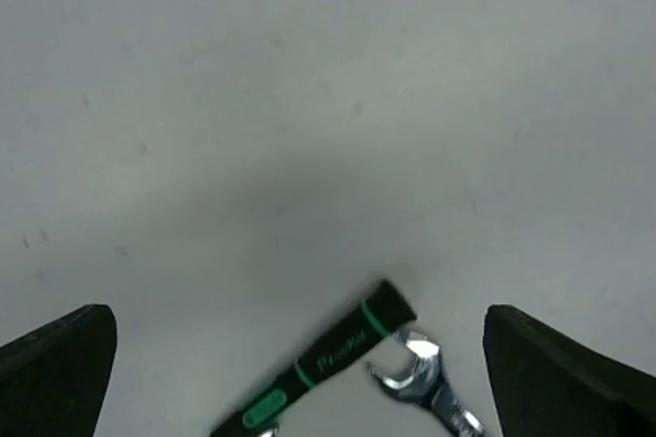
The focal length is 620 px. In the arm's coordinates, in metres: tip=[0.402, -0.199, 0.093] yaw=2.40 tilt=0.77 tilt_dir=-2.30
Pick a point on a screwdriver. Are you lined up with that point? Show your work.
Screwdriver: at (314, 368)
Going straight down, the gripper lands at: (308, 266)
Offset right in the image ≈ 0.003 m
Offset up in the image ≈ -0.037 m
Image right, in the arm's axes = (cos(yaw), sin(yaw)) = (cos(2.40), sin(2.40)) = (-0.737, 0.675)
Image up, in the arm's axes = (-sin(yaw), cos(yaw)) = (-0.675, -0.737)
Move = offset right * image right + offset up * image up = 0.003 * (-0.737, 0.675) + (-0.037) * (-0.675, -0.737) = (0.023, 0.029) m
Goal = tip + move = (0.402, -0.199) + (0.023, 0.029) = (0.425, -0.170) m
Length of the move = sqrt(0.023^2 + 0.029^2) = 0.037 m
Lined up (within 0.02 m)? 0.037 >= 0.02, so no
